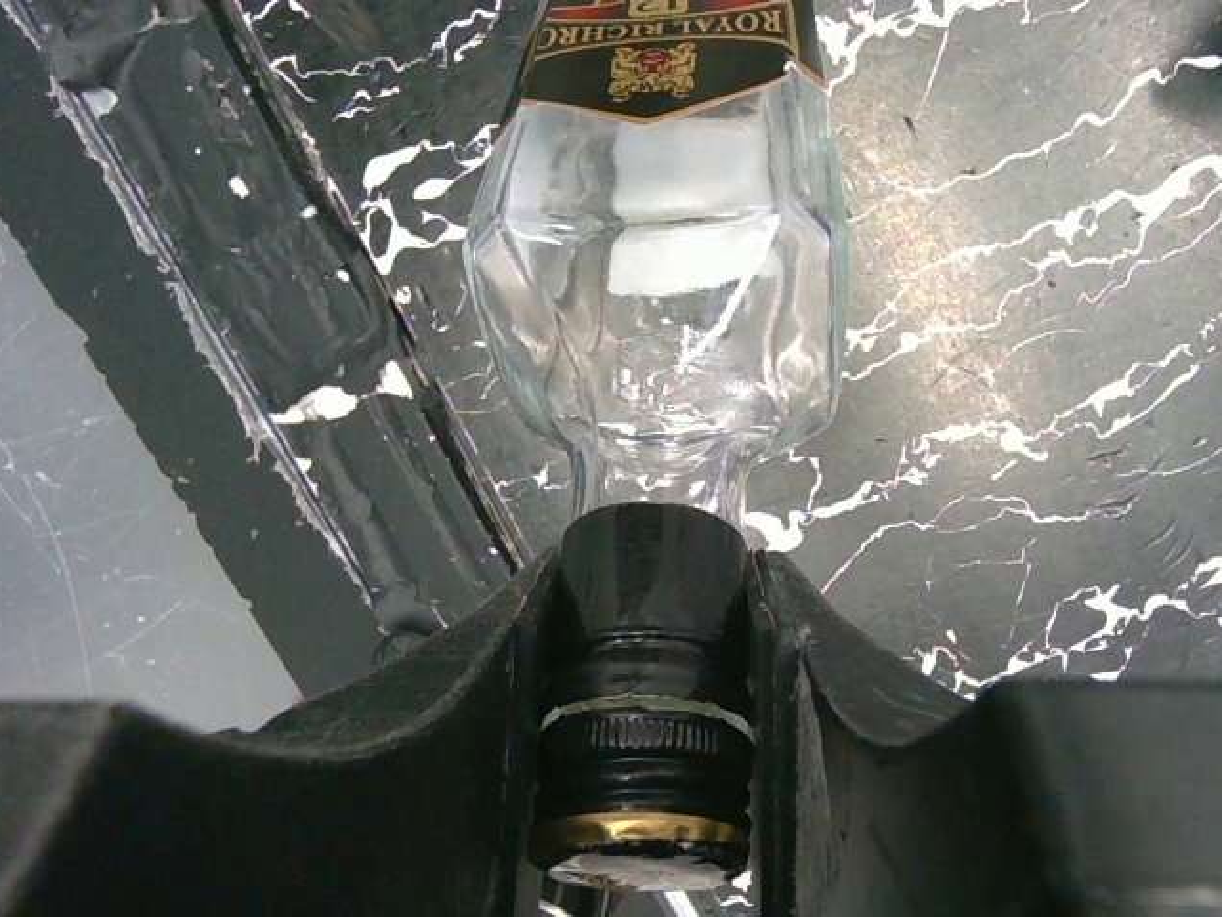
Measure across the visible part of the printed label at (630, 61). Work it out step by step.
Physical size ~ 5.7 cm
Opposite edges: (526, 61), (820, 61)
Apparent size = 820 - 526 = 294 px
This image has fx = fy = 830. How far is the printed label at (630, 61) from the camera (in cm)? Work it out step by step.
Depth = focal length * physical size / apparent size = 830 * 5.7 / 294 = 16.1 cm
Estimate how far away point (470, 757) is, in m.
0.079
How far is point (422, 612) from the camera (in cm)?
36.3
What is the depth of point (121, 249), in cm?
32.8
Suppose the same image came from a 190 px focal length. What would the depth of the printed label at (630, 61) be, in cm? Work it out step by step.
Depth = focal length * physical size / apparent size = 190 * 5.7 / 294 = 3.7 cm
